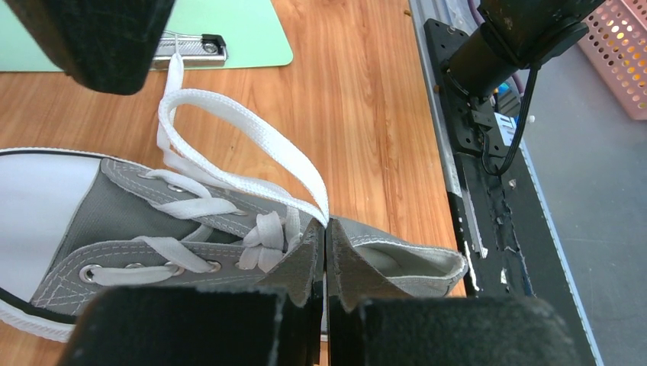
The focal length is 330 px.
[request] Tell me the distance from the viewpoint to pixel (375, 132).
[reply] About 30.7 centimeters.
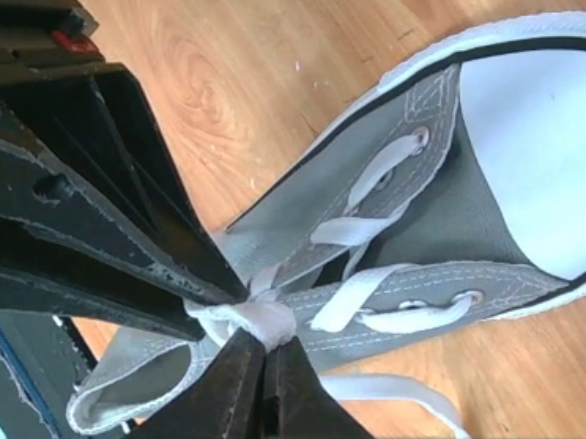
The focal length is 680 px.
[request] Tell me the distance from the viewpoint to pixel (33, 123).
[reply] About 16.4 centimeters.
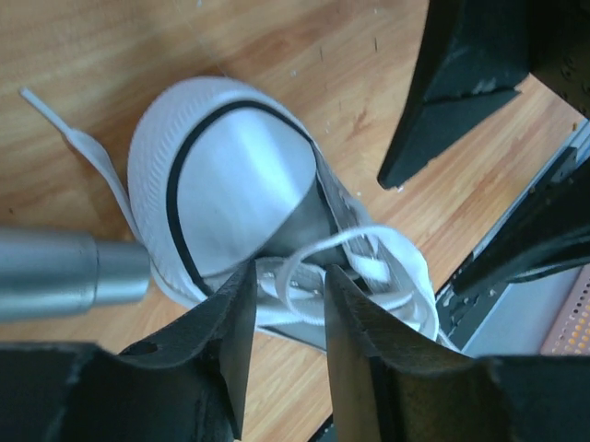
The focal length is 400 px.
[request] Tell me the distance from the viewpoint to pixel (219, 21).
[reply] About 16.7 centimeters.
